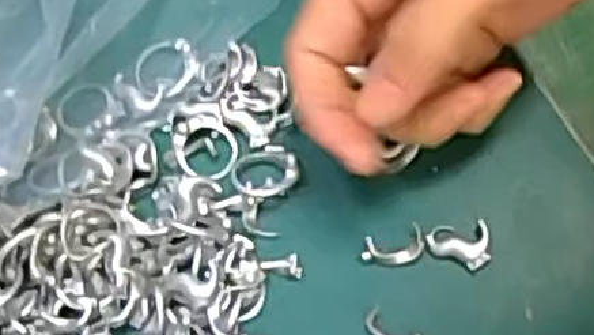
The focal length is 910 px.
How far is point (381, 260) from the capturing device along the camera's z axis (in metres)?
0.289

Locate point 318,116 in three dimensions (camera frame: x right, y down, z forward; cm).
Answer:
(0.6, -1.4, 25.1)

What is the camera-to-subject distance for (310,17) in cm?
25.2

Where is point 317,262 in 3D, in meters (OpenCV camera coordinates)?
(0.007, 0.030, 0.293)

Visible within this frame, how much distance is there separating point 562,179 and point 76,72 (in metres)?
0.167

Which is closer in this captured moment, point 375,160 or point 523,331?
point 375,160

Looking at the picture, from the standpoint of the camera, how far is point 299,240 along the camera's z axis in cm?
29.6

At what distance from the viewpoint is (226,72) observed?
1.032ft

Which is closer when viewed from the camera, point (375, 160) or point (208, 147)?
point (375, 160)

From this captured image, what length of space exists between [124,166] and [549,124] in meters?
0.141

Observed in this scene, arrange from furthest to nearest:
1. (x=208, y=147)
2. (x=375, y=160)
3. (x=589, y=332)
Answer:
(x=208, y=147) > (x=589, y=332) > (x=375, y=160)

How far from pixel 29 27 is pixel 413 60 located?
0.144 metres

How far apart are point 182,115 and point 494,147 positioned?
0.105 m

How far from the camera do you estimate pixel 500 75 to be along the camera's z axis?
0.268 m

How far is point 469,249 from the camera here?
0.931ft

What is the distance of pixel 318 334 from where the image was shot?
28.6cm

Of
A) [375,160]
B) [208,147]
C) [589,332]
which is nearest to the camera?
[375,160]

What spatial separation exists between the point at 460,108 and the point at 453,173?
0.132 feet

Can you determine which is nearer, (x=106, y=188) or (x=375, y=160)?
(x=375, y=160)

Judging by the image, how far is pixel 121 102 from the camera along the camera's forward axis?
317mm

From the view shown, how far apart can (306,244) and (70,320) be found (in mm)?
77

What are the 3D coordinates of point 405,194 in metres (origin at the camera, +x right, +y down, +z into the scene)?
(0.036, 0.009, 0.298)

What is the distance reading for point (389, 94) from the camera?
0.243 m
